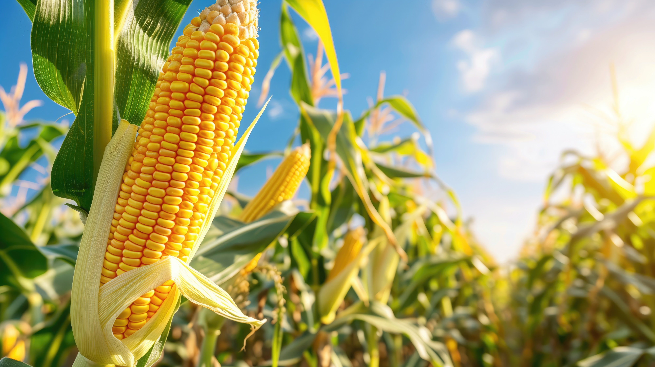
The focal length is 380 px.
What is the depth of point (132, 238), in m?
0.27
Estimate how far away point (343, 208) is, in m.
0.68
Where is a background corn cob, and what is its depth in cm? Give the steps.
Position in the image: (277, 190)
Opposite edges: (242, 274), (307, 143)
Span in pixels = √((307 - 242)² + (274 - 143)²) = 146 px
Real span ≈ 18.0 cm
Distance from the camera = focal length · real span / span in pixels = 380 · 18.0 / 146 = 46.8 cm
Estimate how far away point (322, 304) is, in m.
0.55
